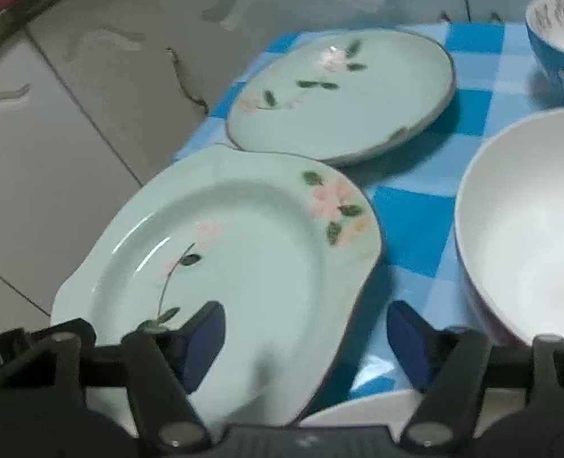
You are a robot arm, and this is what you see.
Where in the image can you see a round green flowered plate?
(338,91)
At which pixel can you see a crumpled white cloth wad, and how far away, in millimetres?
I can't answer that: there isn't a crumpled white cloth wad in the photo.
